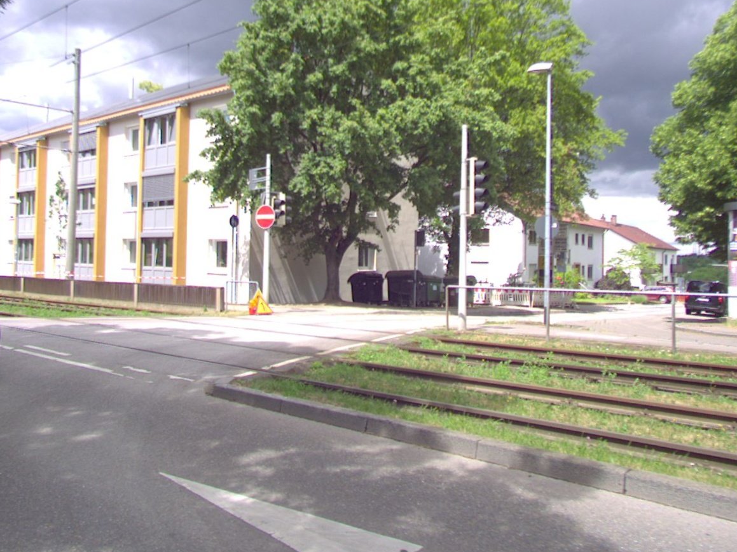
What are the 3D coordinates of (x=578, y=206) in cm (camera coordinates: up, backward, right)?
(357, -3392, 1101)

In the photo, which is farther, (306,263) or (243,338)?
(306,263)

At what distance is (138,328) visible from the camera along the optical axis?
12613mm

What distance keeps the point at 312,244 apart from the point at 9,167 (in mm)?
25619

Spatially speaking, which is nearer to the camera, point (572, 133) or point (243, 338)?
point (243, 338)

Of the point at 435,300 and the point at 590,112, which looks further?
the point at 590,112

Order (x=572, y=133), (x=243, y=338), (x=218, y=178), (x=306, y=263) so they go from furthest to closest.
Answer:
(x=572, y=133) → (x=306, y=263) → (x=218, y=178) → (x=243, y=338)

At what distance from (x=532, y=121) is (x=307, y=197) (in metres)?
13.3

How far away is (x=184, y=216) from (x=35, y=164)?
1663 cm

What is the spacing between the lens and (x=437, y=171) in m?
21.0

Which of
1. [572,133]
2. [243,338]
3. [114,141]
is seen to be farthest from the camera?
[572,133]

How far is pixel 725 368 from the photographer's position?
29.8ft

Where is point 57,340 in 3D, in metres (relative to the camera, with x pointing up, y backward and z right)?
(-1.06, -10.51, -5.25)

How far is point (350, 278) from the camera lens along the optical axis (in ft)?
94.8

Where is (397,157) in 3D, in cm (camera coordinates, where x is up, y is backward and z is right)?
(370, -2034, 92)

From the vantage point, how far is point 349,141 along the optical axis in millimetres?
19223

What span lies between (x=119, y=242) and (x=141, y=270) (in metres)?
3.00

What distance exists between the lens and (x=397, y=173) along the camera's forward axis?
72.9ft

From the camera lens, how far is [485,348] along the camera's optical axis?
36.8 feet

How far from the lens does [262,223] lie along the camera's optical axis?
66.4 feet

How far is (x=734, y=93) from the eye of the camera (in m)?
24.7

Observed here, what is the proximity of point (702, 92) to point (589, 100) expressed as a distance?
7.92m

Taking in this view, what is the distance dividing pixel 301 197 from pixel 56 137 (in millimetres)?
20614
